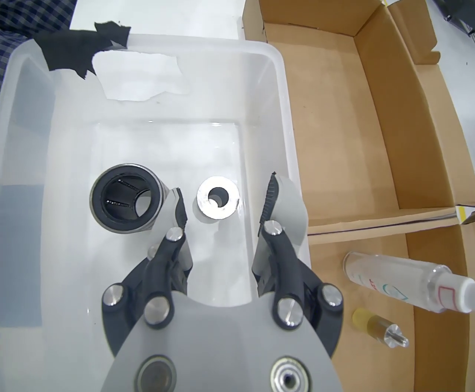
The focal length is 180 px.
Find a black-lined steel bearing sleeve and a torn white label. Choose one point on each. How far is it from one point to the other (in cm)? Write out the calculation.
Black-lined steel bearing sleeve: pixel (125, 202), depth: about 16.3 cm
Torn white label: pixel (136, 79), depth: about 14.9 cm
Difference in the image plane: about 10.8 cm
Depth difference = 16.3 - 14.9 = 1.4 cm
Distance = sqrt(difference in the image plane^2 + depth difference^2) = sqrt(10.8^2 + 1.4^2) = 10.9 cm
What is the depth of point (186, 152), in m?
0.210
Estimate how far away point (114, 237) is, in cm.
18.4
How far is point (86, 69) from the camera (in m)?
0.130
